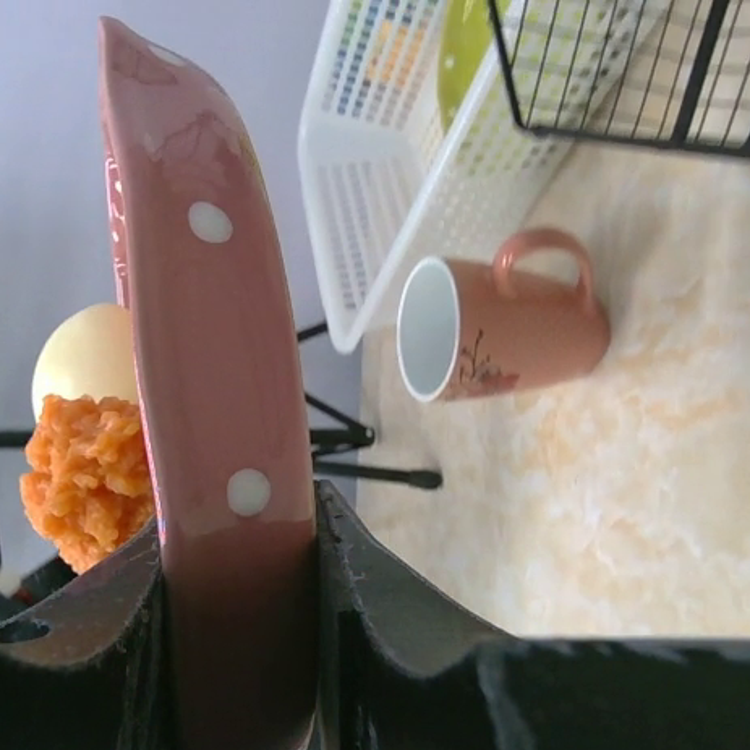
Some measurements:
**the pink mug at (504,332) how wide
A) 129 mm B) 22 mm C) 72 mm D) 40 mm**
C

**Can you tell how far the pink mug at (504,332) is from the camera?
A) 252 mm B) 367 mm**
B

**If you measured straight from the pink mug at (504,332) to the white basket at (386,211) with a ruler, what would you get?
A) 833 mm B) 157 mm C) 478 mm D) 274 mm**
D

